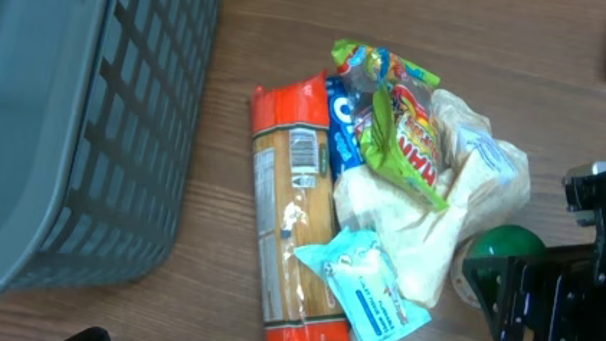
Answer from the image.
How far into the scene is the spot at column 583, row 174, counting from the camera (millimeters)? ~282 millimeters
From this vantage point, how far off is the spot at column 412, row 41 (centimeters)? ~52.5 centimeters
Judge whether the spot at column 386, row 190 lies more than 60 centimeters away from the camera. no
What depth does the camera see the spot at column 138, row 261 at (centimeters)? ~38.1 centimeters
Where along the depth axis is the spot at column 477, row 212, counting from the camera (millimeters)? ~429 millimeters
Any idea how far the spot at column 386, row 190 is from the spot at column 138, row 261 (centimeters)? ~21.8 centimeters
